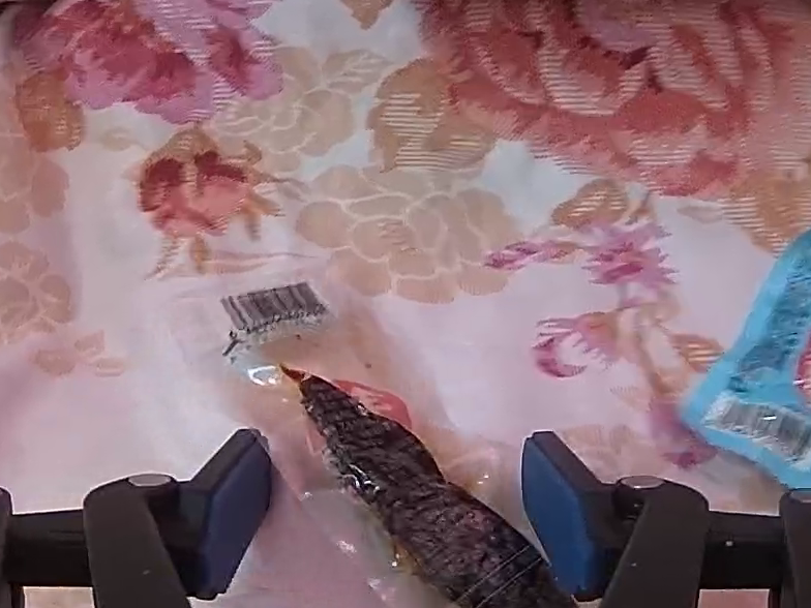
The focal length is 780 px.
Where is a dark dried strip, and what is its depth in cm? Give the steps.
Location: (440, 523)
Opposite edges: (396, 549), (455, 484)
Size in pixels = √((455 - 396)² + (549 - 484)²) = 88 px
Real size ≈ 1.6 cm
Depth = focal length · real size / size in pixels = 780 · 1.6 / 88 = 14.2 cm
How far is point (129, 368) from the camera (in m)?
0.184
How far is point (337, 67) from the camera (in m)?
0.248
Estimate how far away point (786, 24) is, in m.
0.233
